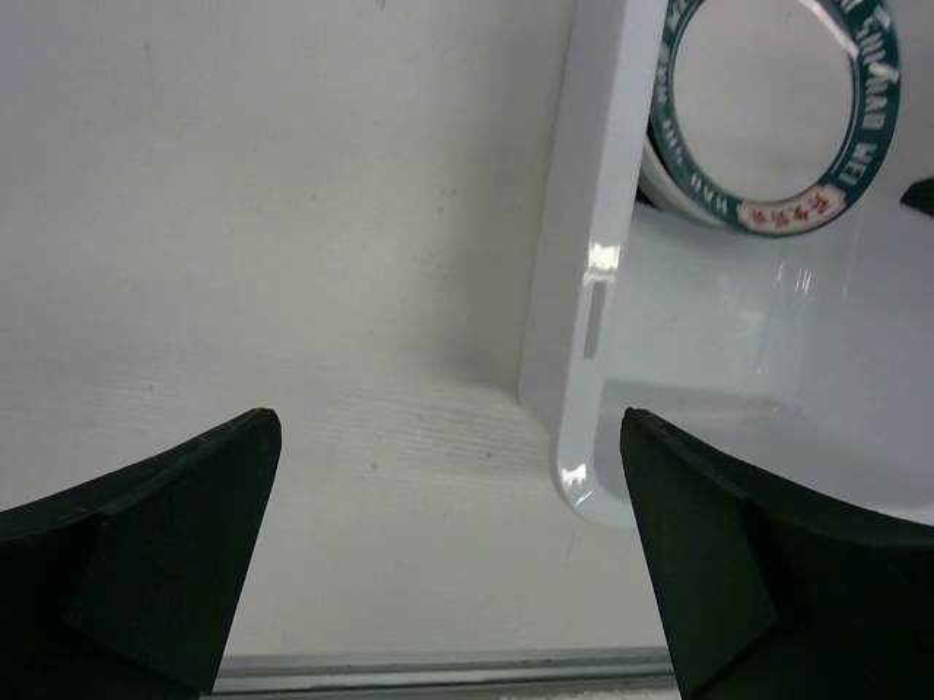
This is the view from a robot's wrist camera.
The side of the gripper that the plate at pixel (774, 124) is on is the right.
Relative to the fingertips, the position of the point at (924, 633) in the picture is lower.
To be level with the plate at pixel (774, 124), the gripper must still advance 0.302 m.
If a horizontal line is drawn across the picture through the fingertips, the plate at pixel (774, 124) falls above it.
